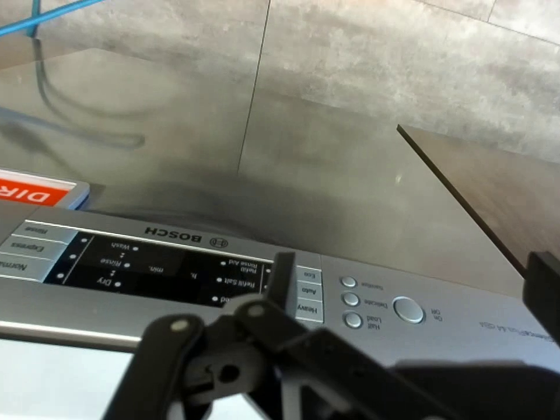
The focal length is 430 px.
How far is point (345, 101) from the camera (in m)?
0.979
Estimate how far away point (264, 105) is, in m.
0.784
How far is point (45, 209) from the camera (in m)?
0.269
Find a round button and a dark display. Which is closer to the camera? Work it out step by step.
Round button: pixel (409, 311), depth ≈ 28.3 cm
Dark display: pixel (105, 263), depth ≈ 24.3 cm
Comparison: 24.3 < 28.3
Closer to the camera: dark display
